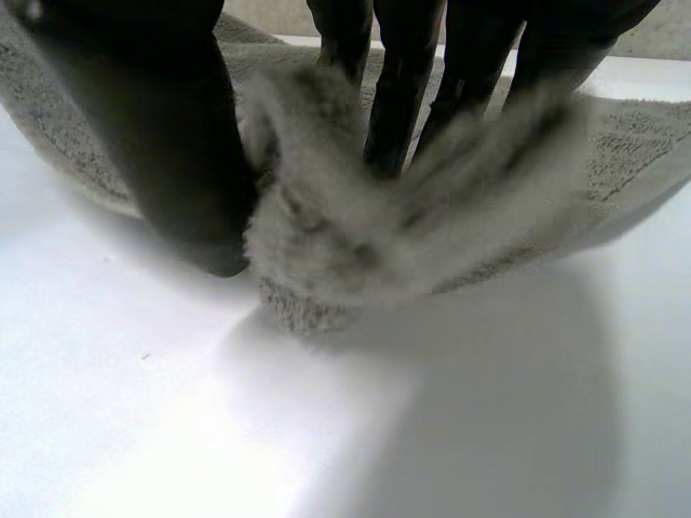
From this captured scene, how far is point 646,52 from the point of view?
495 mm

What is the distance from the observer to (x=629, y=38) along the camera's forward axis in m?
0.496

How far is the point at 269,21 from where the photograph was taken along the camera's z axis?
2.505 ft
